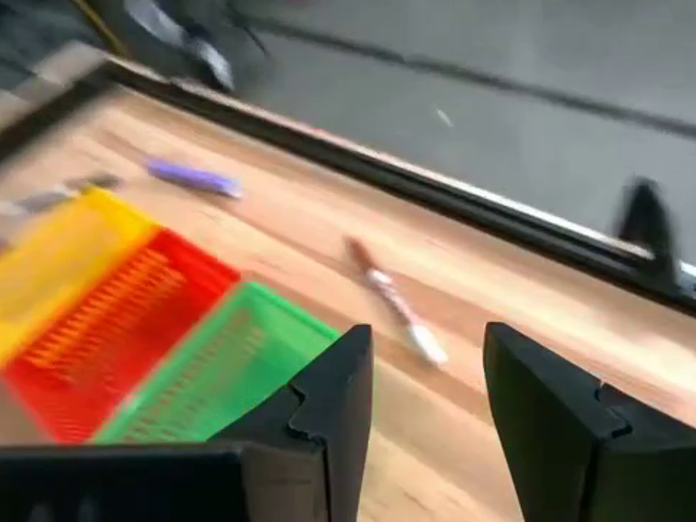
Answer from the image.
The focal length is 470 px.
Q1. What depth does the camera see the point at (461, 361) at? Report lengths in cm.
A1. Looks like 32.8 cm.

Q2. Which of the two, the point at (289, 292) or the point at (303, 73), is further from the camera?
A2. The point at (303, 73) is deeper.

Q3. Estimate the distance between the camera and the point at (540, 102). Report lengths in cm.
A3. The point at (540, 102) sits about 175.9 cm away.

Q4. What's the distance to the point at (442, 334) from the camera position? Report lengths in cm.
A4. Roughly 34.4 cm from the viewpoint.

